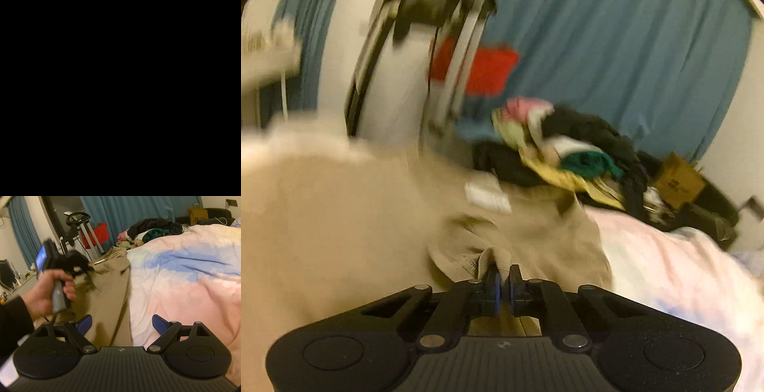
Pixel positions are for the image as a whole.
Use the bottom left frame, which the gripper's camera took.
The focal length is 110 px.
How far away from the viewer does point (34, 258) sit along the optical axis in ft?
4.70

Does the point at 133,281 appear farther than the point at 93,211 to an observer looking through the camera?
No

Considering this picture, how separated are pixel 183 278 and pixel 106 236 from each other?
42.39 inches

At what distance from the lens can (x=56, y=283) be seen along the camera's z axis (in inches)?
8.42

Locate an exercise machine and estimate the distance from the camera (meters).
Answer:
[84, 231], 0.910 meters

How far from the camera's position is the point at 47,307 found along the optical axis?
7.53 inches

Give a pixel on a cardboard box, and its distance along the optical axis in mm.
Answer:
[197, 215], 973 mm

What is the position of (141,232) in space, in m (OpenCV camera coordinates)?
(0.192, -0.598, 1.049)

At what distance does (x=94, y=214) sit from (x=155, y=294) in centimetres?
148.3

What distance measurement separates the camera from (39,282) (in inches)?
7.15

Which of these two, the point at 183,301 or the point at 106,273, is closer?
the point at 183,301

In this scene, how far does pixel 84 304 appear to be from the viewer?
301 millimetres

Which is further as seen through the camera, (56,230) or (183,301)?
(56,230)

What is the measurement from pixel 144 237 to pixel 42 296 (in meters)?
1.08

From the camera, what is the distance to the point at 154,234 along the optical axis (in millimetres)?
1004

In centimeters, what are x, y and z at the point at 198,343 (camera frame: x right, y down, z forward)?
(4.7, 3.4, 5.2)

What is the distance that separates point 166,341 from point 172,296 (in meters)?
0.18

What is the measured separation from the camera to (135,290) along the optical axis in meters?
0.29

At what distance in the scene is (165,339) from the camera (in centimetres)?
6.6
